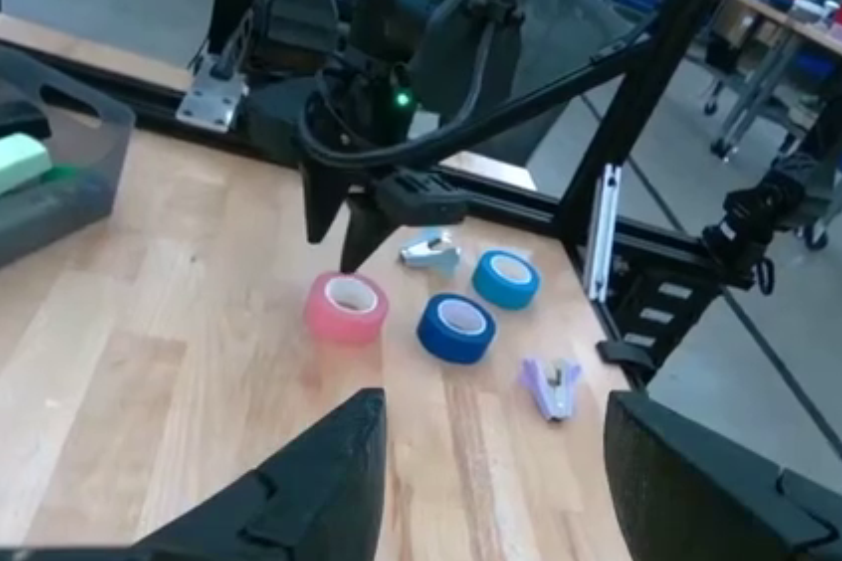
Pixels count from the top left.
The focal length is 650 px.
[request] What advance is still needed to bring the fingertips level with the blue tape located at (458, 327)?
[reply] About 37.9 centimeters
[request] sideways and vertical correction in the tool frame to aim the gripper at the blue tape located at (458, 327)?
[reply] Right: 1.0 centimeters, down: 14.2 centimeters
